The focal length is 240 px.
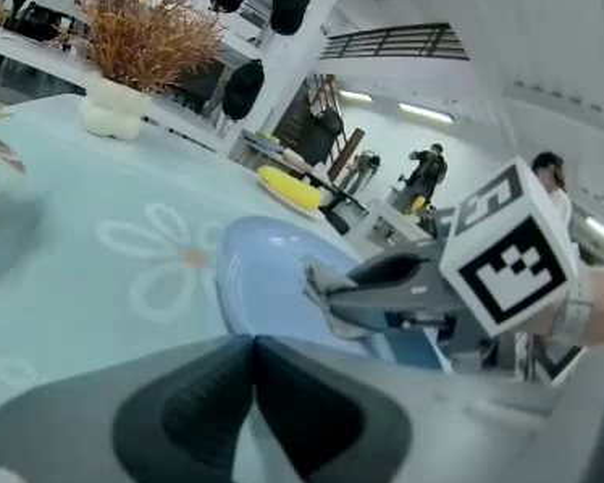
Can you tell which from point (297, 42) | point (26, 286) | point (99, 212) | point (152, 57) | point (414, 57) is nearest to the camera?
point (26, 286)

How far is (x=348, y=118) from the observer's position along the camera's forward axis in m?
5.265

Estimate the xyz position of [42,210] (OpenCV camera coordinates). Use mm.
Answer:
(-182, -17, 111)

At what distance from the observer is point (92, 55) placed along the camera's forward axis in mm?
182

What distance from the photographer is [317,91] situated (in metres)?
4.961

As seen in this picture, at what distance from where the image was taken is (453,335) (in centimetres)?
17.4

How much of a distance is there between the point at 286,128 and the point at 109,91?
4454 mm

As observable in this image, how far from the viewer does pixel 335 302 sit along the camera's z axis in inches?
9.21

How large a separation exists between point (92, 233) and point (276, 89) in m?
1.452

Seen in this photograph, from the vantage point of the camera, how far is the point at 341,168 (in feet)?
13.163

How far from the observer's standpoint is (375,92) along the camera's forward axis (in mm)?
4702

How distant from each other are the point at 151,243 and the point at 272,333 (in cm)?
11.9

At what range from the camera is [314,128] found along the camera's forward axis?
5.199 ft

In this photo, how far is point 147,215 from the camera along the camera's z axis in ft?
0.637

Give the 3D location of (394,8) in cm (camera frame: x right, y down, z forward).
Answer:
(188.0, -396.4, 318.1)

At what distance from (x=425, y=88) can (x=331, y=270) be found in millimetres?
4863

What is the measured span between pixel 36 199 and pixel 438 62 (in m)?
4.473

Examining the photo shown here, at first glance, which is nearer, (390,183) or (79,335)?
(79,335)

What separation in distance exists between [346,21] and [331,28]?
0.534m

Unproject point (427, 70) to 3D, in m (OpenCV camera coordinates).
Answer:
(2.146, -2.643, 3.285)

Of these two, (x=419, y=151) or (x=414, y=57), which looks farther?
(x=419, y=151)

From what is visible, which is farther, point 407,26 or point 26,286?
point 407,26

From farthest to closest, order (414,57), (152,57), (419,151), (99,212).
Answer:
(419,151), (414,57), (152,57), (99,212)
